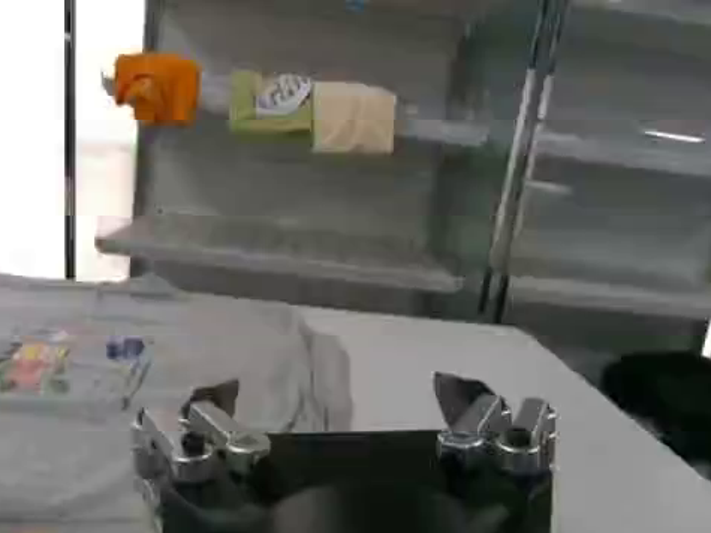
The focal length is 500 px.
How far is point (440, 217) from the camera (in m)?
1.561
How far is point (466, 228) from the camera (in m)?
1.502
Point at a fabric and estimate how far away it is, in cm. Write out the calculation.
Pixel: (157, 77)
Edges: (115, 86), (197, 90)
Span in the image = √((197 - 115)² + (90 - 86)²) = 82 px
True span ≈ 18.4 cm
Depth = focal length · true span / span in the image = 500 · 18.4 / 82 = 112.2 cm
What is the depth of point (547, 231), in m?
1.621
